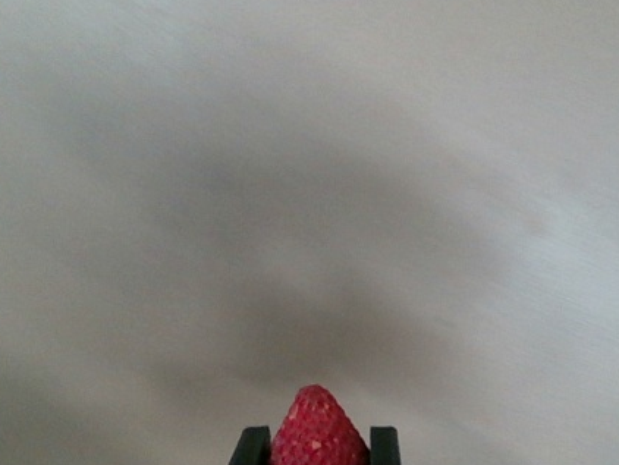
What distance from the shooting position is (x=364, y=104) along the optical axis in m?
0.209

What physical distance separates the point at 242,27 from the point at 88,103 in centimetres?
6.9

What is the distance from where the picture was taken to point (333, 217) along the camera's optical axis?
213mm

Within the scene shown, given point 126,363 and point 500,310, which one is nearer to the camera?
point 500,310

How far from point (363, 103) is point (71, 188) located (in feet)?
0.397

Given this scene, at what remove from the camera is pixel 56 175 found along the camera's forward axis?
23.6 centimetres

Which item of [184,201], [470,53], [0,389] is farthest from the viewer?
[0,389]

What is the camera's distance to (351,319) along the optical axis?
21.3 cm

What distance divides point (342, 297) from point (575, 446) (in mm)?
103

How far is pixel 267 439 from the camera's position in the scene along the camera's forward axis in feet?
0.501

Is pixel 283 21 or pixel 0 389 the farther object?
pixel 0 389

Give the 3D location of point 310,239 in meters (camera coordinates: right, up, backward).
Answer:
(0.001, -0.003, -0.215)

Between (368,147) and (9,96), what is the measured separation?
14.7cm

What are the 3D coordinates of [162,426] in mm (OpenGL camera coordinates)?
(-59, -78, -231)

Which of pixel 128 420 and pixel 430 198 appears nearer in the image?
pixel 430 198

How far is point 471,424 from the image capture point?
0.207 metres

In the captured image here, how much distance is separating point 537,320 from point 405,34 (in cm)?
11.5

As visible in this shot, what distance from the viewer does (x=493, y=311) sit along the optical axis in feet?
0.667

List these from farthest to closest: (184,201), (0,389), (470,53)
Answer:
(0,389) → (184,201) → (470,53)

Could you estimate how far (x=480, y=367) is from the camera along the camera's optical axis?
20.5 centimetres

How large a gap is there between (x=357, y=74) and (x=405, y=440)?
139mm

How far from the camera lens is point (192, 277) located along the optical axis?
225 mm

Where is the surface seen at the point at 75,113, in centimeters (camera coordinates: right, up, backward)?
(-9.2, 4.7, -23.3)
